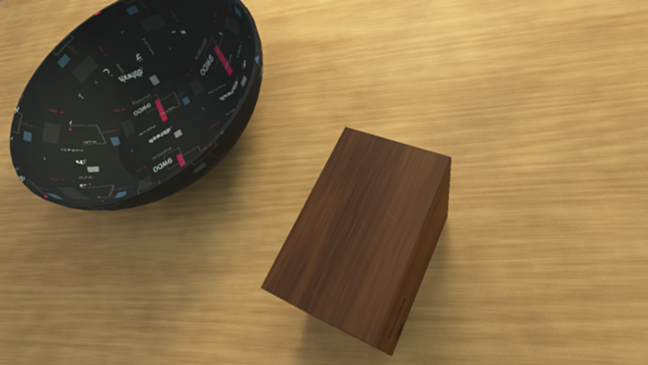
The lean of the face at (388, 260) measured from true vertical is 90°.
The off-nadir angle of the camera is 30°.
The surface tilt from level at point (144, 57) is 45°.
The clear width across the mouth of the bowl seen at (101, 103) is 7.9 in.
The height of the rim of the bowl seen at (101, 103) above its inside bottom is 2.3 in.
